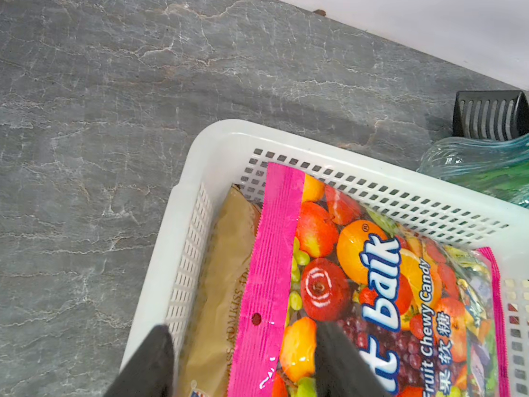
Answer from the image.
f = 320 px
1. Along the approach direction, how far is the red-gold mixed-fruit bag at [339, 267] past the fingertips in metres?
0.127
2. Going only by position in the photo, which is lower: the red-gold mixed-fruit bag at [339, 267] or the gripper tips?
the gripper tips
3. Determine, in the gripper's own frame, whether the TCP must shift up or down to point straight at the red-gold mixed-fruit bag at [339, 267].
down
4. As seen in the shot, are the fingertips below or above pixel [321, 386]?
above
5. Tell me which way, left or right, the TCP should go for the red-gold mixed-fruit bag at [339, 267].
right
